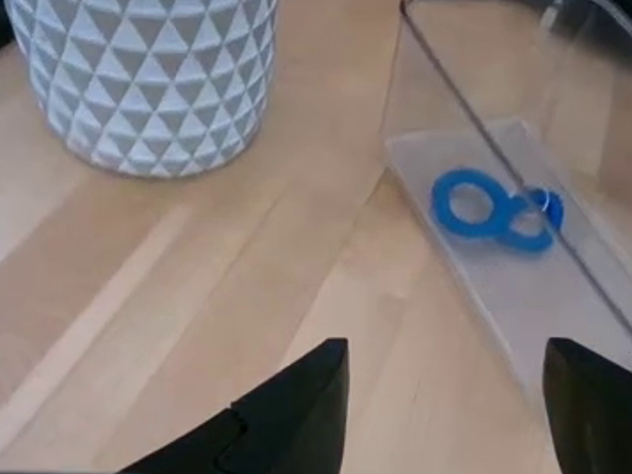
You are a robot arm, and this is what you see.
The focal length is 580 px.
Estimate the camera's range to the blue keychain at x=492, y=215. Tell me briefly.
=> Roughly 349 mm from the viewpoint.
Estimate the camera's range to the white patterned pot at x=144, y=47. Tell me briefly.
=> Roughly 263 mm from the viewpoint.
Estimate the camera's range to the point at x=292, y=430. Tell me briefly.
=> Roughly 68 mm from the viewpoint.
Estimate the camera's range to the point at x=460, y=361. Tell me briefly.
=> Roughly 297 mm from the viewpoint.
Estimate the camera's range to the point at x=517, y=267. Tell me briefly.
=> Roughly 340 mm from the viewpoint.
